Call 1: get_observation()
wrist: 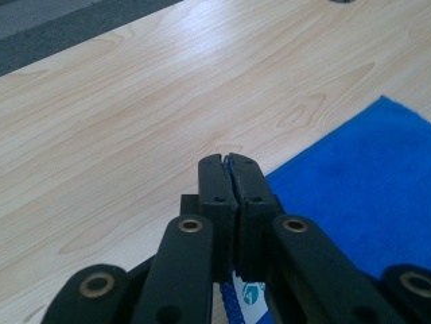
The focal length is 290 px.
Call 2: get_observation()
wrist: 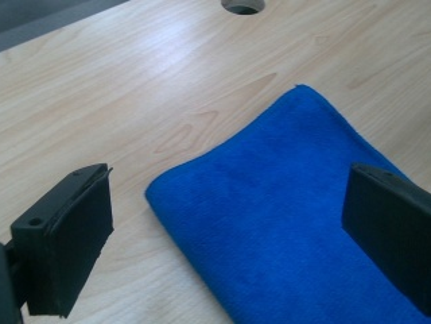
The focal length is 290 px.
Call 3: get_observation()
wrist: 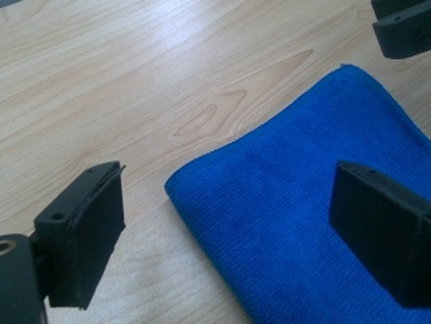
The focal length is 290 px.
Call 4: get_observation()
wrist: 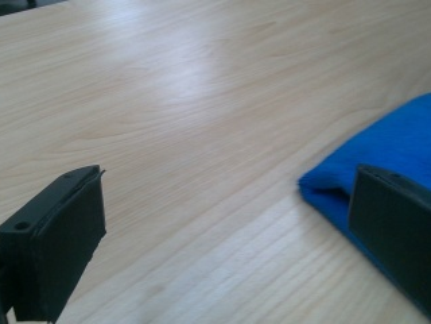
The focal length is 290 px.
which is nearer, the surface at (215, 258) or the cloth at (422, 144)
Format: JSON {"result": "surface at (215, 258)"}
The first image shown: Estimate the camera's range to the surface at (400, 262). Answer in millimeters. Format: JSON {"result_mm": 206}
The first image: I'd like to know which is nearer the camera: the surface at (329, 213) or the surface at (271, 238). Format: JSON {"result": "surface at (271, 238)"}
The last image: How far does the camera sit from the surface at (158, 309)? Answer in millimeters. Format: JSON {"result_mm": 143}
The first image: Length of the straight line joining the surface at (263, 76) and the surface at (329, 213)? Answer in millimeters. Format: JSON {"result_mm": 141}
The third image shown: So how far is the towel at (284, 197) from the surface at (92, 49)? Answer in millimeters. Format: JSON {"result_mm": 176}
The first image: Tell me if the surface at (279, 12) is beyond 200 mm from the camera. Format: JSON {"result": true}
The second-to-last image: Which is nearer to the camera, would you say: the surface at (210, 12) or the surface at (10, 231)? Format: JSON {"result": "surface at (10, 231)"}
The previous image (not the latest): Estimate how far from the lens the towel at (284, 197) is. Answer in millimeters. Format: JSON {"result_mm": 164}
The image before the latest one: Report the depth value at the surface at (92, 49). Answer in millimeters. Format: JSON {"result_mm": 215}
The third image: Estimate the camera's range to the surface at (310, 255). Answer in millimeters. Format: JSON {"result_mm": 152}
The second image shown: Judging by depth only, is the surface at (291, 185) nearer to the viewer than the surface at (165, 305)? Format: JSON {"result": false}
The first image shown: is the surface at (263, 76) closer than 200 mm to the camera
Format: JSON {"result": false}
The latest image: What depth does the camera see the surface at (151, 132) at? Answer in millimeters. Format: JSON {"result_mm": 219}
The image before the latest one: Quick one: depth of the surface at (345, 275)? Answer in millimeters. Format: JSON {"result_mm": 149}
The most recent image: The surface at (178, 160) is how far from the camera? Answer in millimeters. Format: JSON {"result_mm": 205}
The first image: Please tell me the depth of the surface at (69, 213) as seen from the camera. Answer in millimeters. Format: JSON {"result_mm": 205}
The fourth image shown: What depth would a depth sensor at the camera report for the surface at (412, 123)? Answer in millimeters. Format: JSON {"result_mm": 208}
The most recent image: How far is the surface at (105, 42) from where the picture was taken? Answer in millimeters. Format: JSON {"result_mm": 296}
